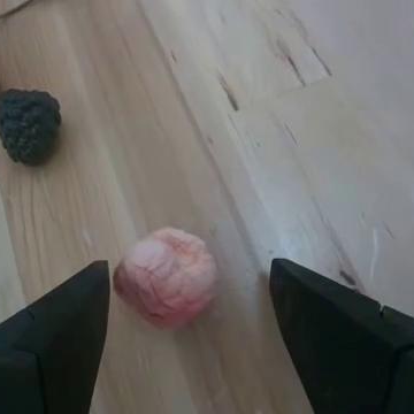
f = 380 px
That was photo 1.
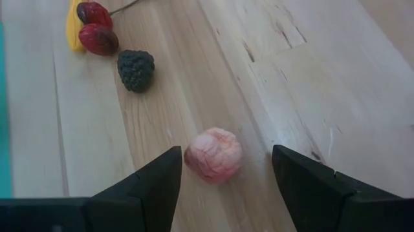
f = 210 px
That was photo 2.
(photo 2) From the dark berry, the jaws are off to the right as seen in the photo.
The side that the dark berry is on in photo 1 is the left.
